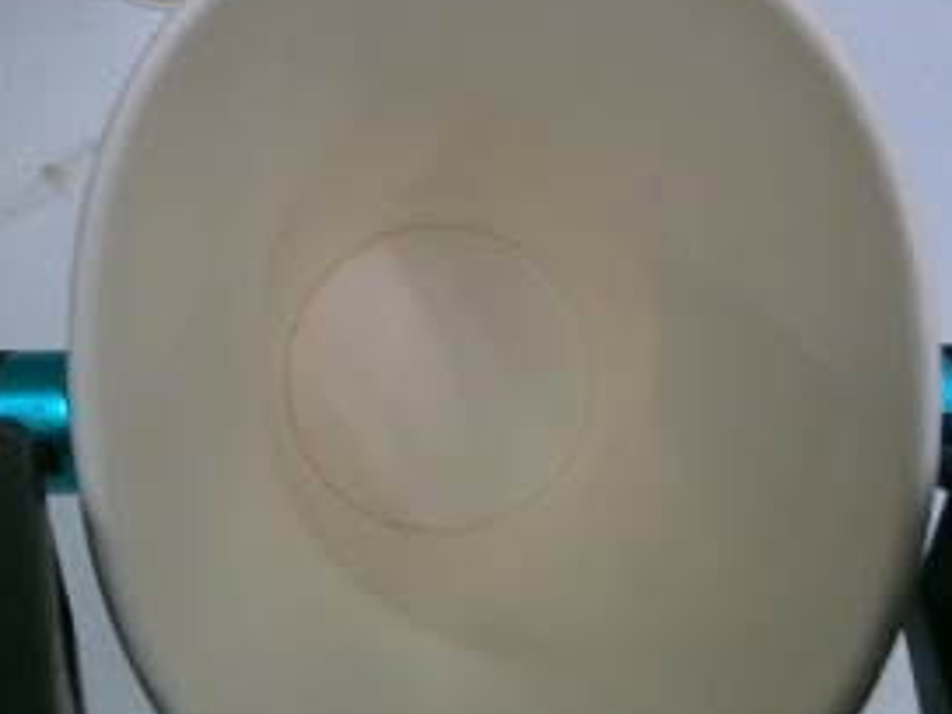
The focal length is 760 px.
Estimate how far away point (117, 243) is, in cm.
6.9
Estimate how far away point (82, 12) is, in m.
0.257
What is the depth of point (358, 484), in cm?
11.2
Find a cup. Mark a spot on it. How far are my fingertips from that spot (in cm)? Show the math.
Where the fingertips would meet: pixel (454, 386), depth ≈ 11.2 cm
Cup: pixel (477, 358), depth ≈ 11.4 cm
Forward = object depth - fingertip depth = 11.4 - 11.2 = 0.2 cm
Right of the fingertips ≈ 0.4 cm
Down from the fingertips ≈ -0.4 cm
Straight-line distance = sqrt(forward^2 + right^2 + down^2) = sqrt(0.2^2 + 0.4^2 + (-0.4)^2) = 0.6 cm
